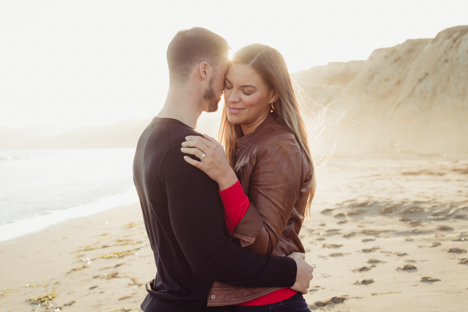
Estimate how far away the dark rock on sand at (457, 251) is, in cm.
480.1
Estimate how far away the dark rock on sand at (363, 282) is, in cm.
414.1
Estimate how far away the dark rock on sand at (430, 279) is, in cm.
398.4
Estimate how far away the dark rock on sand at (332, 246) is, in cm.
569.9
